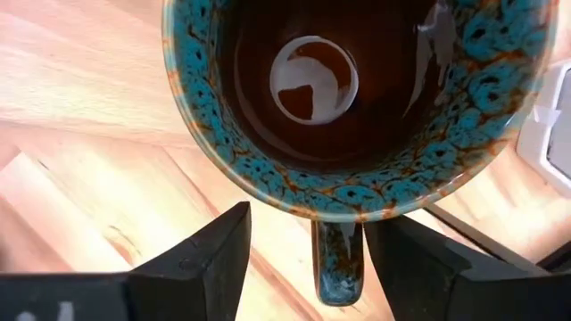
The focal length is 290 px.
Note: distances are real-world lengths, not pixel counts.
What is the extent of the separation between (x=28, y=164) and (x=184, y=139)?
0.149 metres

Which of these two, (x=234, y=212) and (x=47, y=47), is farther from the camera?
(x=47, y=47)

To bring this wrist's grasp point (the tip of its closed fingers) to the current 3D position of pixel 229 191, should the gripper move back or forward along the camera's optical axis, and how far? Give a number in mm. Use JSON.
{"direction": "forward", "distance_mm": 133}

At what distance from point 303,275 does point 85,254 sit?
191 mm

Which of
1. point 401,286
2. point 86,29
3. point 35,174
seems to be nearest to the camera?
point 401,286

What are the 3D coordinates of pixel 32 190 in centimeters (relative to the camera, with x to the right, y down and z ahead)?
(-21.1, 2.3, 24.0)

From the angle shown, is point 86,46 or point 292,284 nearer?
point 86,46

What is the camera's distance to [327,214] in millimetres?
71

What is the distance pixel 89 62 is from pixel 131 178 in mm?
95

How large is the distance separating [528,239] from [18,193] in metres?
0.442

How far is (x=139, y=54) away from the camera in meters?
0.187

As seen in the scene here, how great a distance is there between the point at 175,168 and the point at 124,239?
7.8 cm

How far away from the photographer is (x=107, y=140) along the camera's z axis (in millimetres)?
236

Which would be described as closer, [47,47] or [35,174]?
[47,47]

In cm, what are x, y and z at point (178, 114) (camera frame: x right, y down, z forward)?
(-7.1, -3.3, 19.5)

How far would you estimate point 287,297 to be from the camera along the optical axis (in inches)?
10.08

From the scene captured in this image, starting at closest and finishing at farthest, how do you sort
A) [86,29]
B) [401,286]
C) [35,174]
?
[401,286], [86,29], [35,174]

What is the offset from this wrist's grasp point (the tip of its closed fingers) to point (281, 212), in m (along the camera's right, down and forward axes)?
(-0.013, 0.024, 0.137)

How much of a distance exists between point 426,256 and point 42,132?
0.288m

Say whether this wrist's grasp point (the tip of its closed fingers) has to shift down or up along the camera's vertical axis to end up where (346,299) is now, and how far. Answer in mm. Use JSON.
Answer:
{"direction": "down", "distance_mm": 23}

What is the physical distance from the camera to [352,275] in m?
0.087

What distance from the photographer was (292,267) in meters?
0.252

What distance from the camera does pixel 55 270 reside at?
24.9 centimetres

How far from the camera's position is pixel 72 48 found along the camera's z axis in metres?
0.185

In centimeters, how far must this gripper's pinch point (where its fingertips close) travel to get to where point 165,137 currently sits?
13.2

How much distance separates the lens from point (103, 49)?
18.6 centimetres

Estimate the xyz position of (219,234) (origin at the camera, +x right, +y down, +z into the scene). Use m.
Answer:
(-0.017, 0.019, 0.076)
